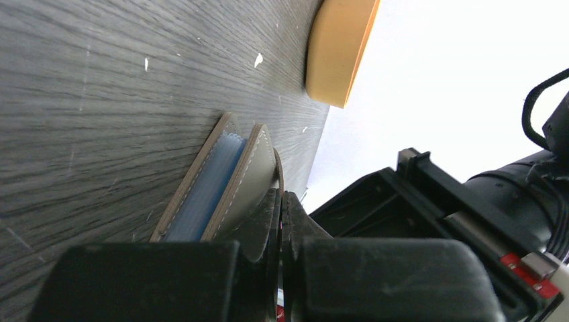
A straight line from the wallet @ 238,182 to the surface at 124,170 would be 40 millimeters long.
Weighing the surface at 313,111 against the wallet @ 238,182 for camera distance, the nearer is the wallet @ 238,182.
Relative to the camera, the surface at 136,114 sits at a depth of 77 millimeters.
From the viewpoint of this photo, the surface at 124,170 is 79 millimeters away.
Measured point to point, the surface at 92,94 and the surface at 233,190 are 56 millimeters apart.
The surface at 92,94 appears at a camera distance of 62 millimeters.
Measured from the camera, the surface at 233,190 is 106 millimeters away.
